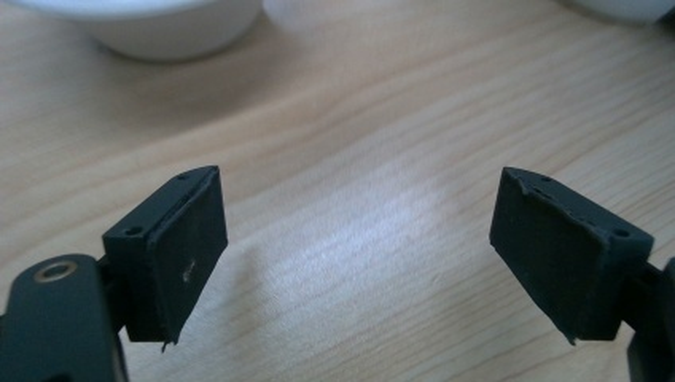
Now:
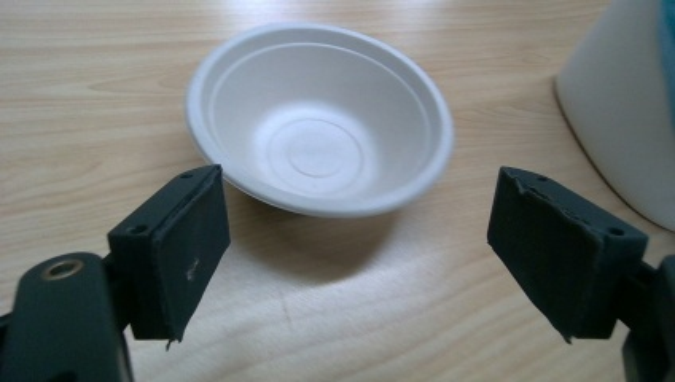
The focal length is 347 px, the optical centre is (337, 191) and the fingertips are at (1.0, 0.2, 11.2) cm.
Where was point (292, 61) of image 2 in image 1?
out of view
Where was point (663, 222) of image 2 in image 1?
[624, 13]
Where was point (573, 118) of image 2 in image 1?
out of view
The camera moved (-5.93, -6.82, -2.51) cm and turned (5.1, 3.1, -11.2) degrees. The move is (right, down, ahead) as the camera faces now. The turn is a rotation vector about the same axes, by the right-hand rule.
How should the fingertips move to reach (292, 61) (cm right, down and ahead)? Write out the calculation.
Match in image 1: out of view, so can't triangulate
Depth by eye ≈ 20.4 cm
Right of the camera = (x - centre x) · depth / focal length = (292 - 337) · 20.4 / 347 = -2.6 cm
Down from the camera = (y - centre y) · depth / focal length = (61 - 191) · 20.4 / 347 = -7.6 cm
Offset = (right, down, depth) - fingertips = (-2.6, -7.6, 20.4) - (1.0, 0.2, 11.2) = (-3.6, -7.8, 9.2) cm
Between the fingers? no
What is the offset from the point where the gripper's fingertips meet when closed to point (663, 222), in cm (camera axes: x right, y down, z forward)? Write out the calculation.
Match in image 1: (624, 13)
Lens distortion: small
Corrected for the turn = (624, 13) rotated by (-5.1, -3.1, 11.2) degrees = (609, 109)
Shift in y = 109 - 222 = -113 px
Pixels from centre = 109 - 191 = -82 px
Depth = (focal length · move down - pixels from centre · move ahead) / shift = (347 · (-6.82) - (-82) · (-2.51)) / (-113) = (-2366.54 - 205.82) / (-113) = -2572.36 / (-113) = 22.8 cm
Right of the camera ≈ 21.6 cm
Down from the camera ≈ 2.0 cm
Offset = (right, down, depth) - fingertips = (21.6, 2.0, 22.8) - (1.0, 0.2, 11.2) = (20.6, 1.8, 11.6) cm
Between the fingers? no
